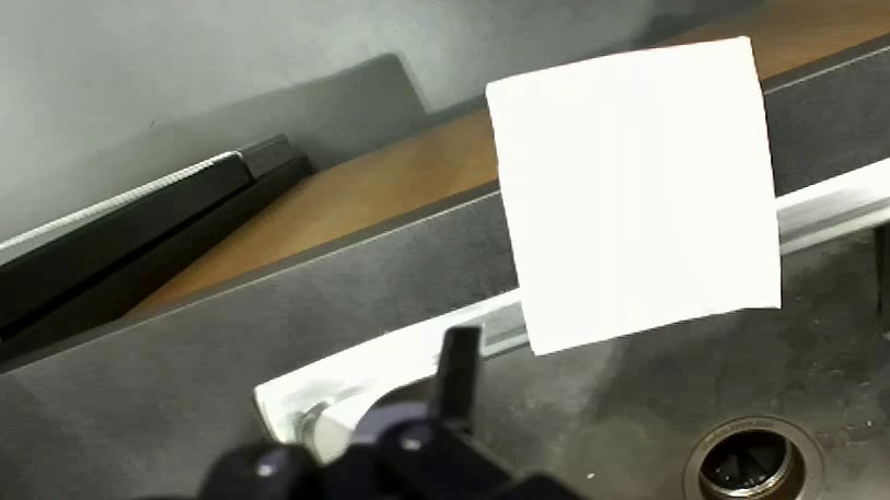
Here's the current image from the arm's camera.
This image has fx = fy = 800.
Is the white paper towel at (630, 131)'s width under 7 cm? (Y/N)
N
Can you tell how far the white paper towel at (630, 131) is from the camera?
Around 42.5 cm
